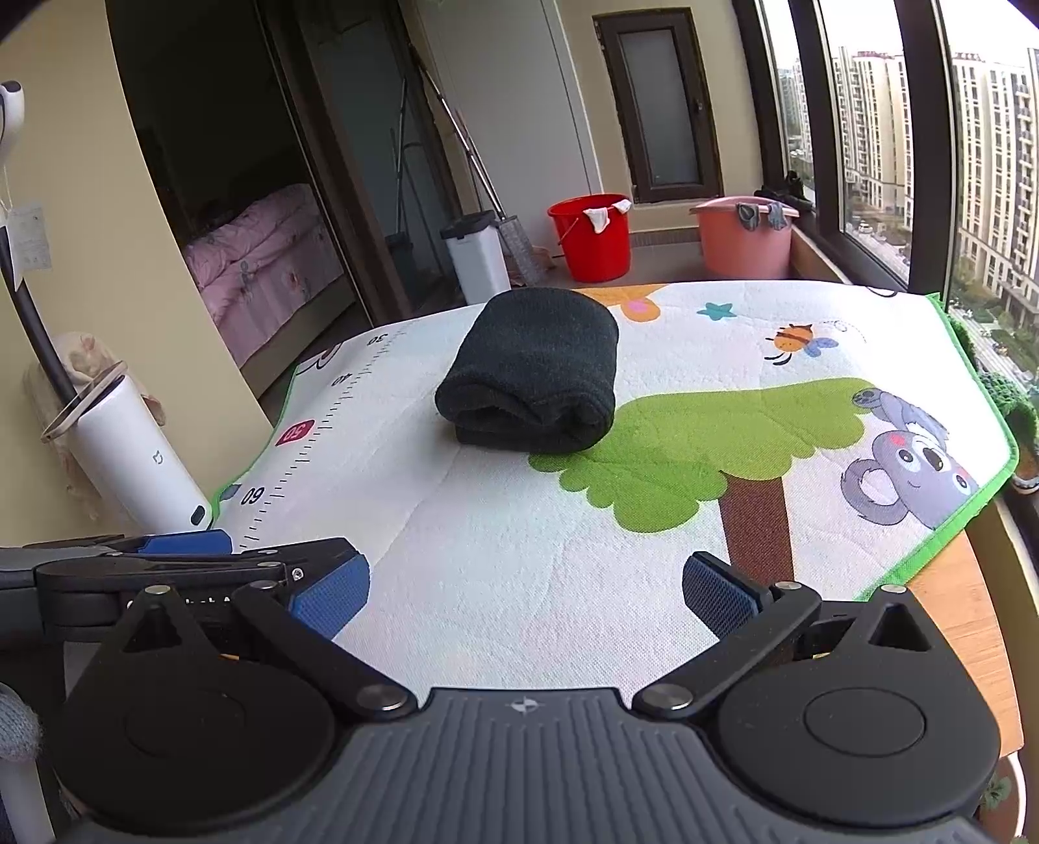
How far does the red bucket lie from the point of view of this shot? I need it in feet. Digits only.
6.1
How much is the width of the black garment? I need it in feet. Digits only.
0.4
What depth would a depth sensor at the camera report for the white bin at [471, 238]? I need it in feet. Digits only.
5.7
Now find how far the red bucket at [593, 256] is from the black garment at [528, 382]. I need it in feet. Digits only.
5.6
